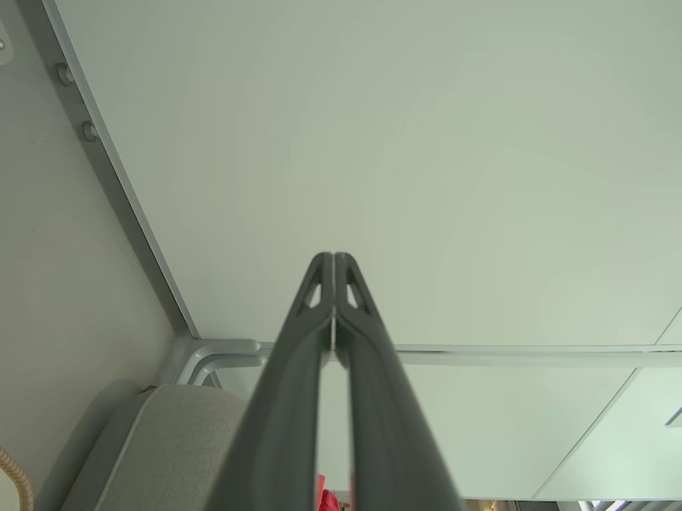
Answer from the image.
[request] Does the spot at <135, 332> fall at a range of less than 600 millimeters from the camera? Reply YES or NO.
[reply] NO
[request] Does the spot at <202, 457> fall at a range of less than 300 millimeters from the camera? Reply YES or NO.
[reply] NO
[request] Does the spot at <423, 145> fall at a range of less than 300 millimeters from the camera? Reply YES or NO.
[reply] NO
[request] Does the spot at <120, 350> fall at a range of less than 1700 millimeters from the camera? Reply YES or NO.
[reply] YES
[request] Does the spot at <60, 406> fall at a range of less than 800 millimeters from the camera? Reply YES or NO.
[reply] YES
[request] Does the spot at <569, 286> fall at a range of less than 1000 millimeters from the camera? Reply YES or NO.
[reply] YES
